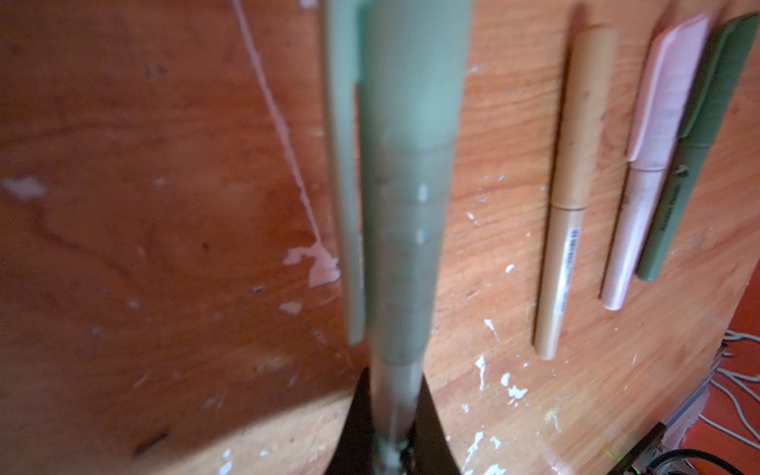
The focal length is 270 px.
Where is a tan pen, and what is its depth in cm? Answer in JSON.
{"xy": [592, 55], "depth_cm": 8.9}
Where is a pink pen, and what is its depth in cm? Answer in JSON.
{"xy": [679, 43], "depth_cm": 10.9}
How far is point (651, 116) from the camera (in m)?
0.120
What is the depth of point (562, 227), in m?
0.111
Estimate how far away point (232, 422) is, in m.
0.079
